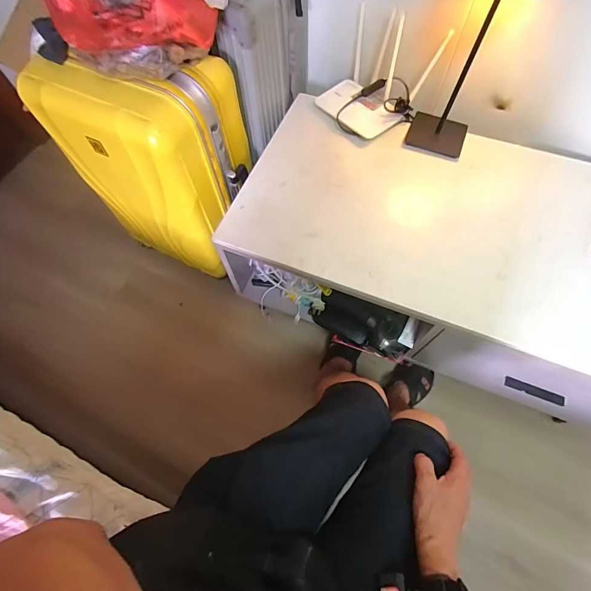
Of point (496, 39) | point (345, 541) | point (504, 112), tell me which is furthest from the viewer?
point (504, 112)

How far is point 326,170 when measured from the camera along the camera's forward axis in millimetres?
778

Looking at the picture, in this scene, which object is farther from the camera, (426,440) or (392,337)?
(392,337)

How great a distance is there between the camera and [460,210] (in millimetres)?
732

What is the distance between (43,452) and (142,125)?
0.573 m

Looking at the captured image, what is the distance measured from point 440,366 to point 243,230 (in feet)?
2.000

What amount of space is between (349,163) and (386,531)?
690mm

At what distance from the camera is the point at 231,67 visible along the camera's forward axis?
71.2 cm

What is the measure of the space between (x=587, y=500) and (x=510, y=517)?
8.17 inches

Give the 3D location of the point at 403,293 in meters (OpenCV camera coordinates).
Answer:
(0.207, -0.005, 0.662)

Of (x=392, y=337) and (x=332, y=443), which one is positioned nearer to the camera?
(x=332, y=443)

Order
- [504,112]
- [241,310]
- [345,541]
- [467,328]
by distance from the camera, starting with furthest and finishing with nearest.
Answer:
1. [241,310]
2. [504,112]
3. [467,328]
4. [345,541]

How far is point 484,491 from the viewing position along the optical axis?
943 mm

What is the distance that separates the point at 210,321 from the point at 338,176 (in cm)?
56.9

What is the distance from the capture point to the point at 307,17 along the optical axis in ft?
2.713

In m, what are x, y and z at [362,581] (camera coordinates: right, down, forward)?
(0.079, 0.338, 0.410)

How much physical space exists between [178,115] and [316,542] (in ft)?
2.326

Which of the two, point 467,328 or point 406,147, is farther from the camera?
point 406,147

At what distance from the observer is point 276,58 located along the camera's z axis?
76.9 cm

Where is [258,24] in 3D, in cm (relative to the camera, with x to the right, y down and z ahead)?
(-7.3, -52.9, 66.3)

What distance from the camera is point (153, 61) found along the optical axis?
0.581 metres

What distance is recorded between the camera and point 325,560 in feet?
1.392

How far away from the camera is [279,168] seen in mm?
791
